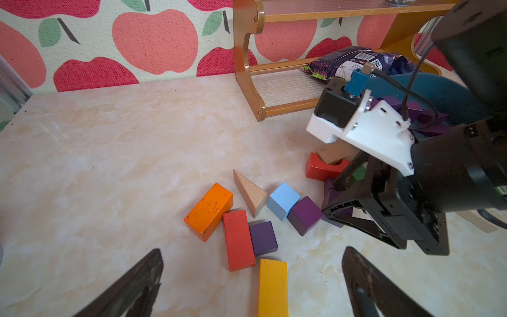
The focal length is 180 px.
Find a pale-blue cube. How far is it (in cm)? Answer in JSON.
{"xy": [284, 197], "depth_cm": 22.9}
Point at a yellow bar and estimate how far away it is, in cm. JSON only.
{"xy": [273, 288], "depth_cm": 18.0}
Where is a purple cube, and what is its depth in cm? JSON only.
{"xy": [264, 245], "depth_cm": 20.7}
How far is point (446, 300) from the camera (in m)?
0.192
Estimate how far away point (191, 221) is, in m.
0.206
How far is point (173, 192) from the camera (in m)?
0.262
